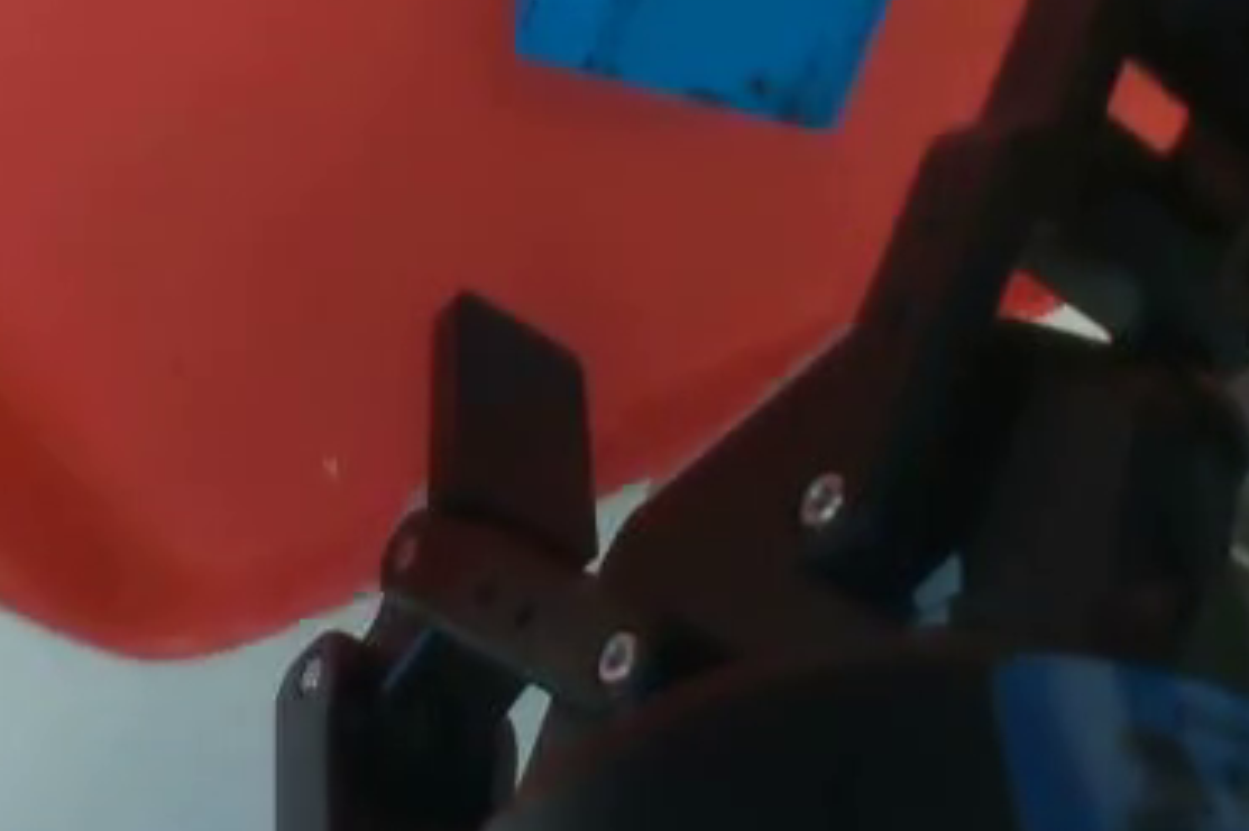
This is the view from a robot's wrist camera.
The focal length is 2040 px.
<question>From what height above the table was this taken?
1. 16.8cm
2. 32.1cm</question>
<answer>2</answer>
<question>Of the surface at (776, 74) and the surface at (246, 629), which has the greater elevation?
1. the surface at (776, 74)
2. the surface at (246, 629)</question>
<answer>1</answer>
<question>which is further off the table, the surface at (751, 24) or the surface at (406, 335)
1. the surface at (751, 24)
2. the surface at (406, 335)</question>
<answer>1</answer>
